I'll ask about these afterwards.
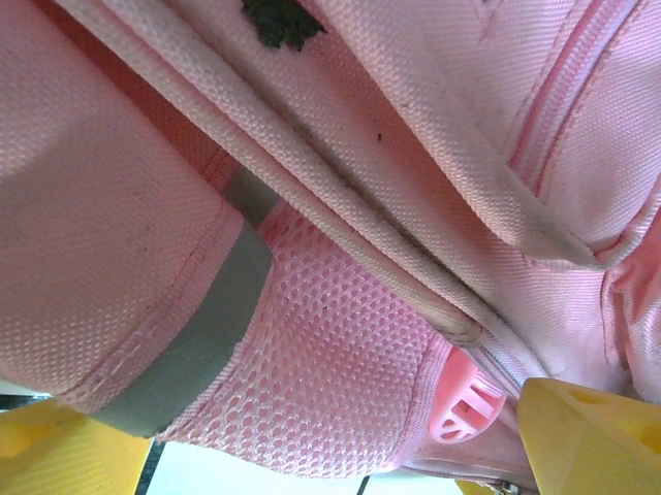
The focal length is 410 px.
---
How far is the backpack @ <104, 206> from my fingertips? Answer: around 0.063m
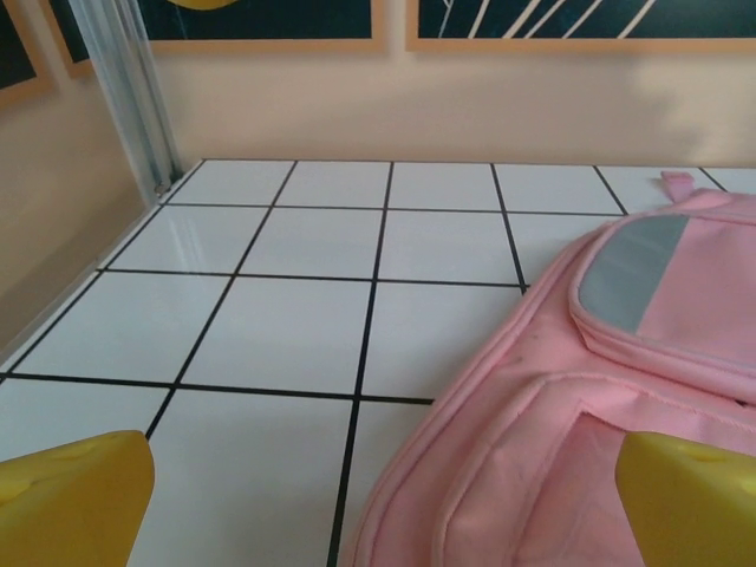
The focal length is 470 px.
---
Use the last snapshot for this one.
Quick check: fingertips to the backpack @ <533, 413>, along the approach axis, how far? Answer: around 0.057m
